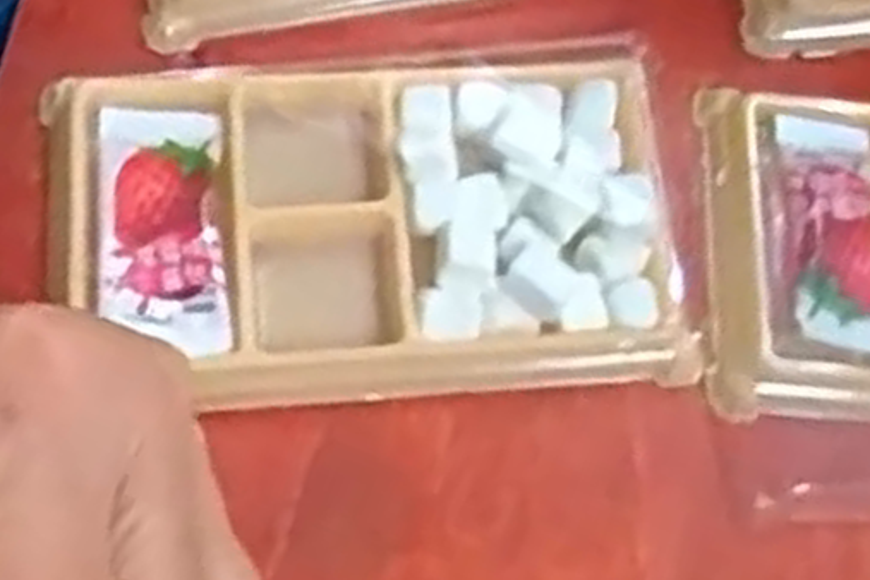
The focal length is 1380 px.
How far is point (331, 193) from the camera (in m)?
0.292
